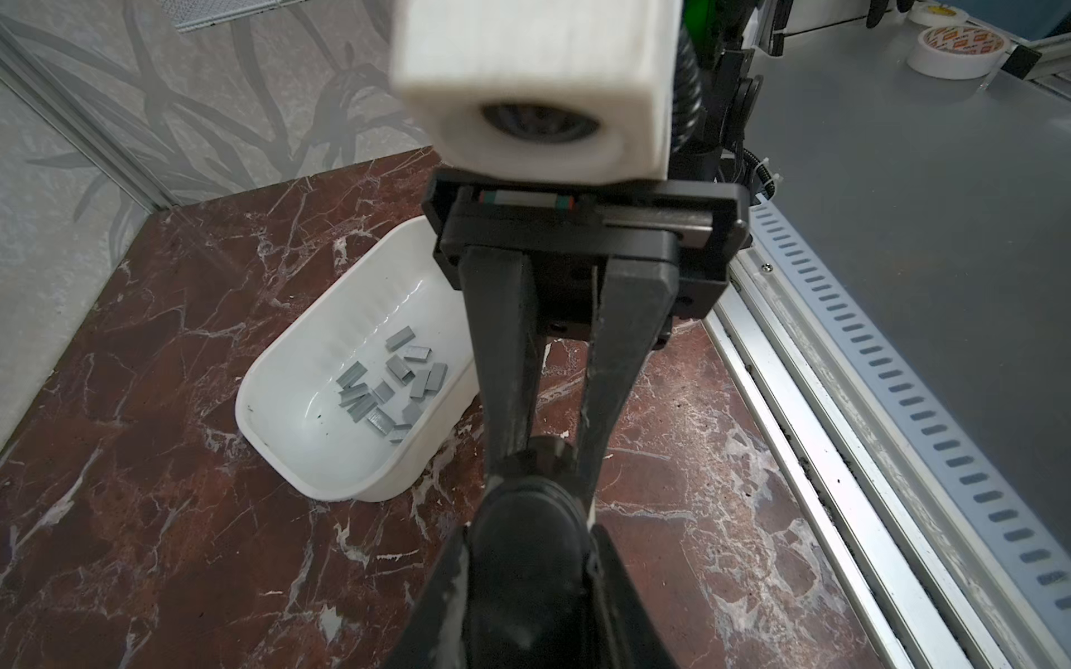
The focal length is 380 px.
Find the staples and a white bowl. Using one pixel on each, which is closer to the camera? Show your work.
Staples: at (389, 388), depth ≈ 35.1 cm
White bowl: at (277, 416), depth ≈ 31.5 cm
Comparison: 31.5 < 35.1
Closer: white bowl
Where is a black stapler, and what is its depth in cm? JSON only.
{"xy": [531, 508], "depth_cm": 8.0}
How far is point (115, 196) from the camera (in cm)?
57.8
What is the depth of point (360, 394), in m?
0.351
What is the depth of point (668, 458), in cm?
28.9
